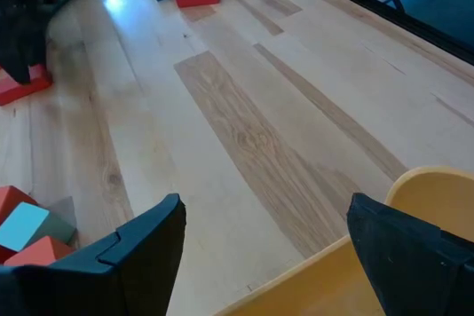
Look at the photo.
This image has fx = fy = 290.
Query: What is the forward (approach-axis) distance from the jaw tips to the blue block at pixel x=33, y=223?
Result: Only counting the approach direction, the blue block at pixel x=33, y=223 is forward of the fingertip plane by 6.9 centimeters.
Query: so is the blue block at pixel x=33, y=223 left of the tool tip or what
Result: yes
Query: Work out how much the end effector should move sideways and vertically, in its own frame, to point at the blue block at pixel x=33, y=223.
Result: To center the blue block at pixel x=33, y=223 on the tool axis, the gripper moves 15.0 centimeters to the left and 5.2 centimeters down.
